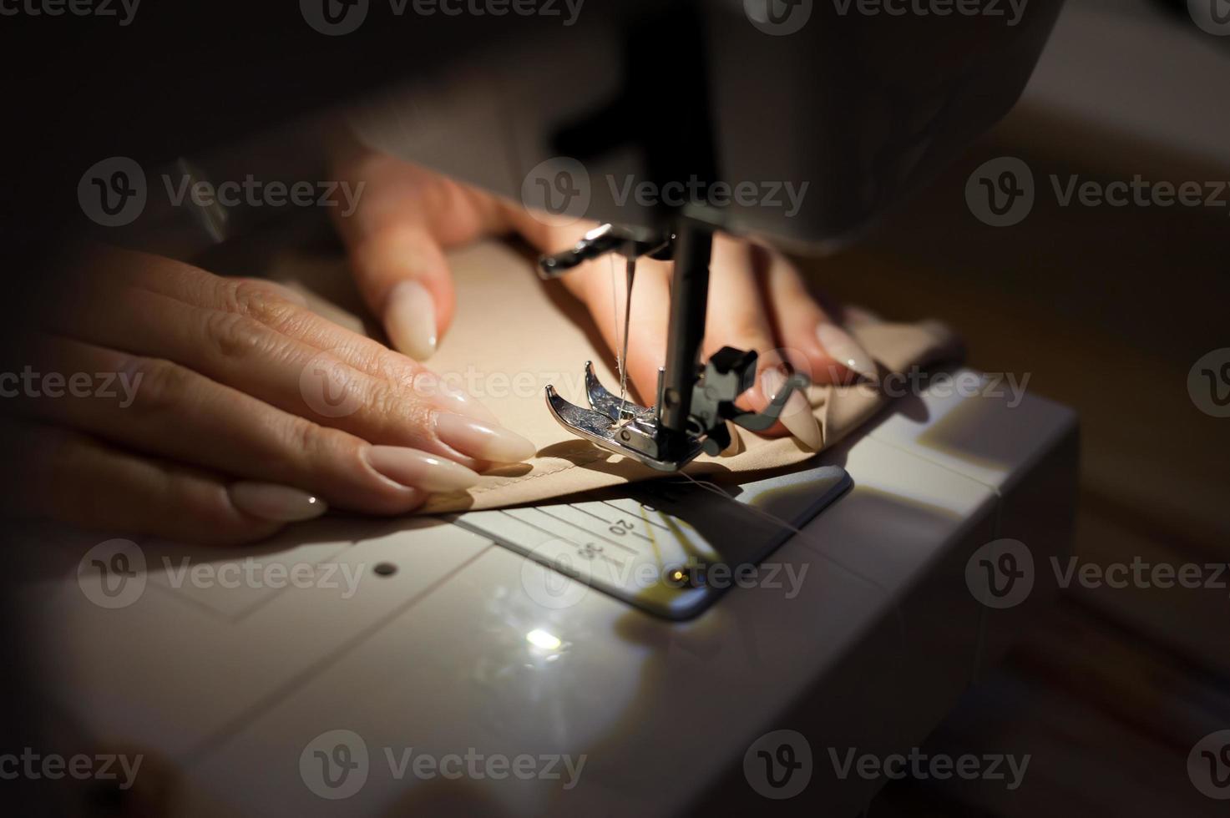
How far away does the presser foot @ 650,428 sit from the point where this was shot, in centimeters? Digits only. 25.0
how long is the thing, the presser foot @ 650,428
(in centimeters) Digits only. 3.6
